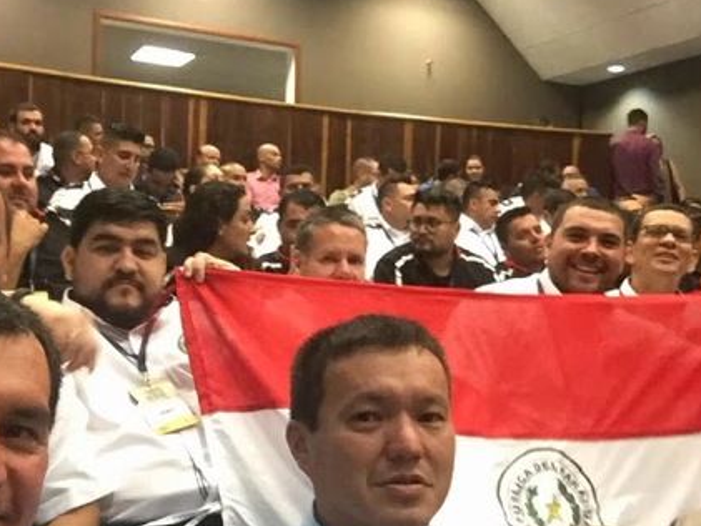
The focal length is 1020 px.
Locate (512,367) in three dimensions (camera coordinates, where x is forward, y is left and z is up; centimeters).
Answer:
(255, -40, -26)

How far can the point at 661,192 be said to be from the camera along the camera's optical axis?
1098 cm

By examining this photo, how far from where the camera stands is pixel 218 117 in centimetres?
944

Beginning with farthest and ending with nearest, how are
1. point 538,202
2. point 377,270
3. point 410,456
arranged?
1. point 538,202
2. point 377,270
3. point 410,456

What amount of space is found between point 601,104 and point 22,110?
7.17m

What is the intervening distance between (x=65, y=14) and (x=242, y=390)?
25.6 feet

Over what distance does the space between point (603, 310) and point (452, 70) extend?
29.6ft

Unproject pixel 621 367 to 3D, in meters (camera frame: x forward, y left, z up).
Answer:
(2.66, -0.70, -0.27)

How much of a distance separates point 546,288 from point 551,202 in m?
3.42

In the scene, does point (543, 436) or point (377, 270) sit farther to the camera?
point (377, 270)

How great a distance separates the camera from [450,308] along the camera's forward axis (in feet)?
8.38

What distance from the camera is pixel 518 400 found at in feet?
8.22

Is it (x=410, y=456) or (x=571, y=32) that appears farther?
(x=571, y=32)

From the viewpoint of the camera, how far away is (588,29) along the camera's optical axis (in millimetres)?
10769

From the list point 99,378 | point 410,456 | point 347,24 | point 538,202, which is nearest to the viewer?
point 410,456

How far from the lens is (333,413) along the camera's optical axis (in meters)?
1.55

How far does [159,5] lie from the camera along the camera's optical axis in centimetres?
974

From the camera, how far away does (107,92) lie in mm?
8896

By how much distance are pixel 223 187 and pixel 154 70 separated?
23.7 ft

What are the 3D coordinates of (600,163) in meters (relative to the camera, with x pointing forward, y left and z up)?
(11.65, -2.81, 1.11)

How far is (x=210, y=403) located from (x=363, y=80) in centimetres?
887

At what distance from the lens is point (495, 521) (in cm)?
231

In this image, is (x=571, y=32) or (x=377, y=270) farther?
(x=571, y=32)
